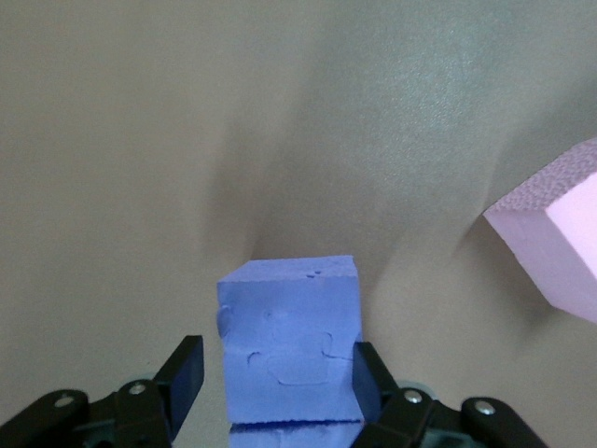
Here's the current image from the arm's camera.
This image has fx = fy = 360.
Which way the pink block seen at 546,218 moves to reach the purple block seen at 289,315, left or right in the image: left.
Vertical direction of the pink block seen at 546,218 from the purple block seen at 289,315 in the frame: up
